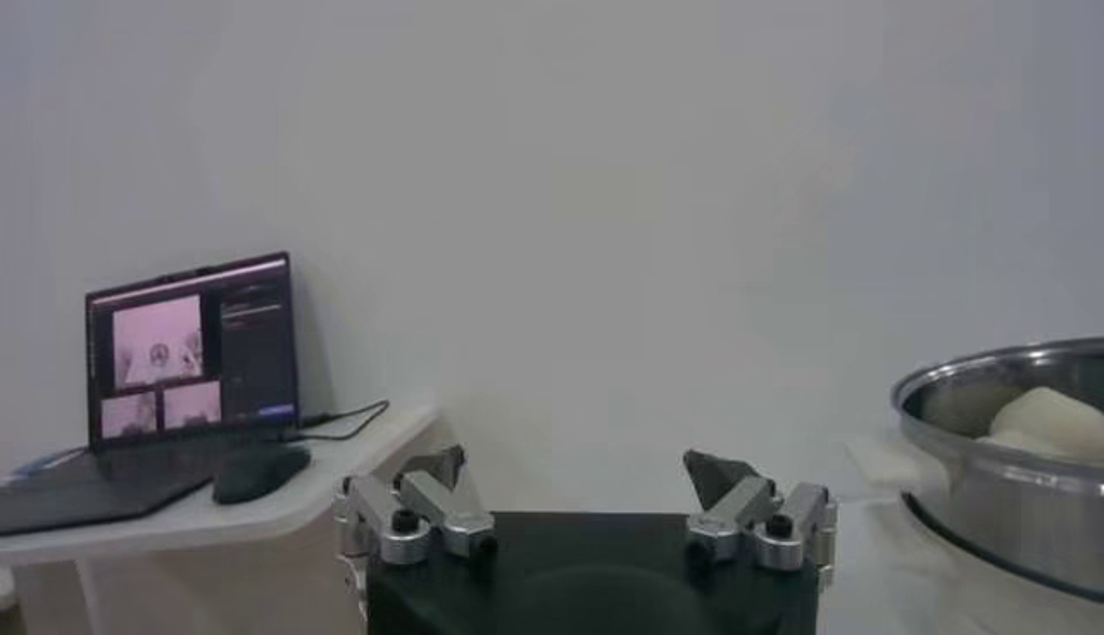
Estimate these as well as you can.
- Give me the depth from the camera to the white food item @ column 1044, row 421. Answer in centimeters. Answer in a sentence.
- In this image, the depth of the white food item @ column 1044, row 421 is roughly 42.1 cm.
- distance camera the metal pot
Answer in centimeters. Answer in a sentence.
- Looking through the camera, the metal pot is about 30.3 cm away.
